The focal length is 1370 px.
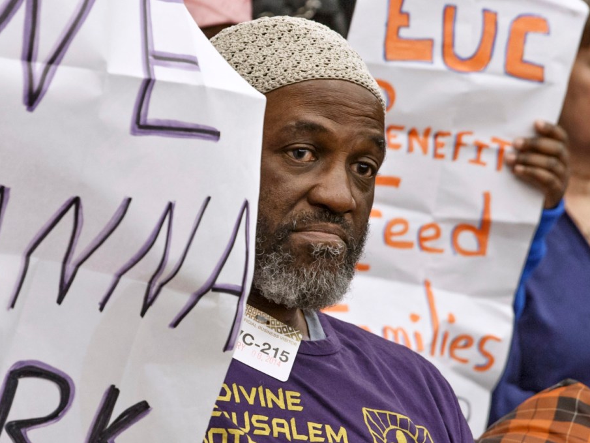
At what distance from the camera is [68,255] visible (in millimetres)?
1584

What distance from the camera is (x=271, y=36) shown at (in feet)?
7.22

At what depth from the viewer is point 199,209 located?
1.66m

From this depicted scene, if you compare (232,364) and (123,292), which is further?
(232,364)

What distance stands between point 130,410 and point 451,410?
0.71m

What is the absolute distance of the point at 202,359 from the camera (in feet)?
5.56

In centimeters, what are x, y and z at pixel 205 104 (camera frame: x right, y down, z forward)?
(-11, -14, 166)

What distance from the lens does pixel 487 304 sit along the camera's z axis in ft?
9.90

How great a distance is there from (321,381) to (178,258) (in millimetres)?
462

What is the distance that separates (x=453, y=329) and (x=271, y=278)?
982mm

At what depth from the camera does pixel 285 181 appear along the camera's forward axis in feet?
6.92

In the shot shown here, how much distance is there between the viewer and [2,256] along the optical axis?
1.54m

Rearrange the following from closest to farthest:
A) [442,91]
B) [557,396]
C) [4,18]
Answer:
[4,18] < [557,396] < [442,91]

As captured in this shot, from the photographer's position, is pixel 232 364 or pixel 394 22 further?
pixel 394 22

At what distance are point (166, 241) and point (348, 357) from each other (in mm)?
574

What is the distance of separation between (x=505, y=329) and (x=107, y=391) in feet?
5.04

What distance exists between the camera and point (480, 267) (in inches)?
118

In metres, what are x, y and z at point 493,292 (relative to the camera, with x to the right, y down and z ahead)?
(0.43, 0.15, 3.02)

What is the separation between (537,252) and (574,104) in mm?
538

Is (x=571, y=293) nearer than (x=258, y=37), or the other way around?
(x=258, y=37)

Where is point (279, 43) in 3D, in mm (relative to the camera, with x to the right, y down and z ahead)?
(-25, -285, 2195)

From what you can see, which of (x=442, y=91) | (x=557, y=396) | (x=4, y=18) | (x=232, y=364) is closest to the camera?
(x=4, y=18)

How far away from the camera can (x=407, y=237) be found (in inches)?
118
